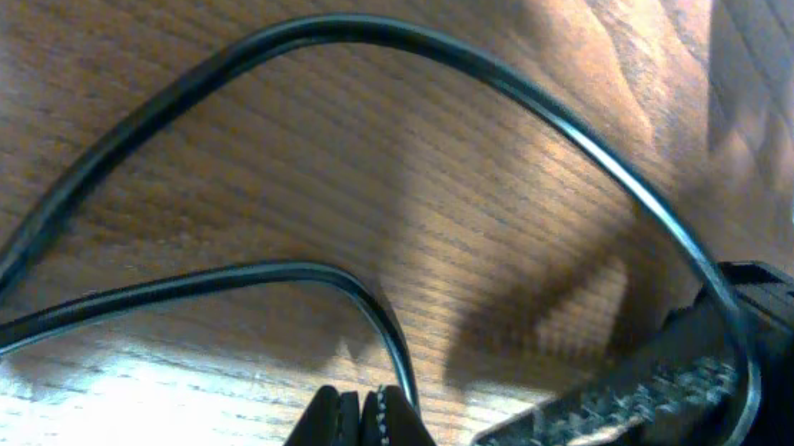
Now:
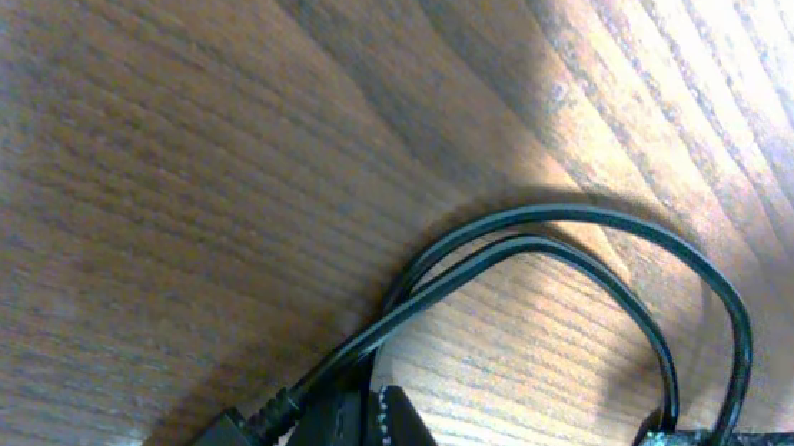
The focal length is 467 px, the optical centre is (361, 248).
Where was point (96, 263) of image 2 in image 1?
[103, 64]
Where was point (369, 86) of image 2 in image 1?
out of view
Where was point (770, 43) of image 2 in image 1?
out of view
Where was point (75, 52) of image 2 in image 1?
out of view
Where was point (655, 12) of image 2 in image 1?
out of view
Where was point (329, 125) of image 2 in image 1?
out of view
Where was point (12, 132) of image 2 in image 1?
out of view
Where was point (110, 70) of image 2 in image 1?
out of view
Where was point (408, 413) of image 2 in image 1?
on the gripper
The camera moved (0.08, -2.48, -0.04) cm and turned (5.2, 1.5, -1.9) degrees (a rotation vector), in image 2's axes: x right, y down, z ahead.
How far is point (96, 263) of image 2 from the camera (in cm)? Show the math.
In image 1: (103, 64)
Lens distortion: small
Corrected for the turn = (103, 64) rotated by (-5.2, -1.5, 1.9) degrees = (101, 101)
Parallax in y = 101 - 263 = -162 px
Pixels from centre = 101 - 248 = -147 px
Depth = (focal length × move down - pixels from centre × move ahead) / parallax = (467 × (-2.48) - (-147) × (-0.04)) / (-162) = (-1158.16 - 5.88) / (-162) = -1164.04 / (-162) = 7.2 cm
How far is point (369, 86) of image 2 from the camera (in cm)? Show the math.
In image 1: out of view, so can't triangulate
Depth ≈ 8.0 cm
